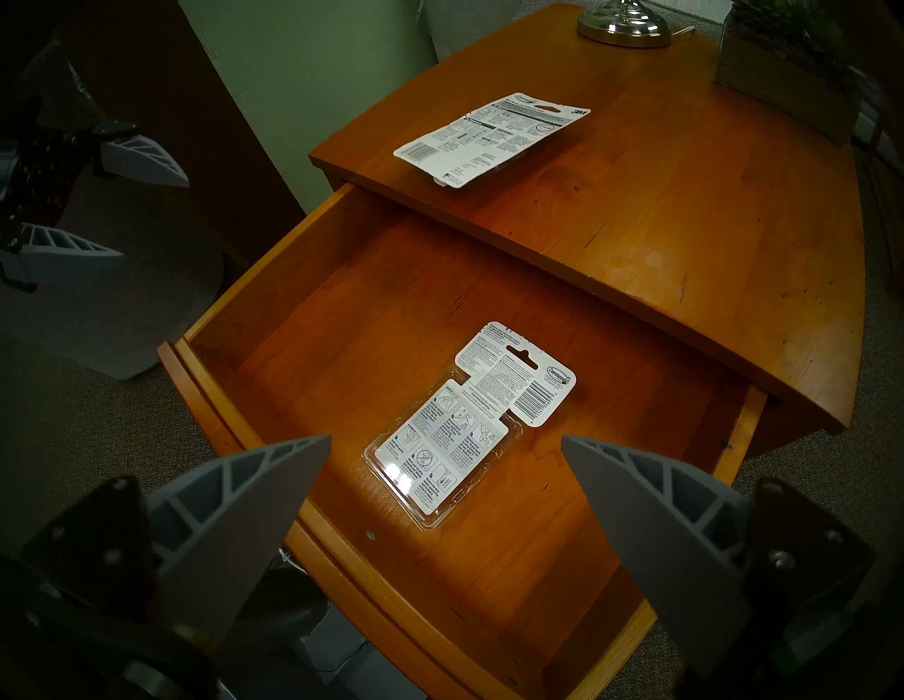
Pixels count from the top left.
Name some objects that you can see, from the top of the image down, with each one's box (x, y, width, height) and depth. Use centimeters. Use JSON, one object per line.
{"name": "white blister package", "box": [393, 92, 197, 96], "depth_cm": 28.9}
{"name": "white blister package", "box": [362, 322, 214, 207], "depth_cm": 29.2}

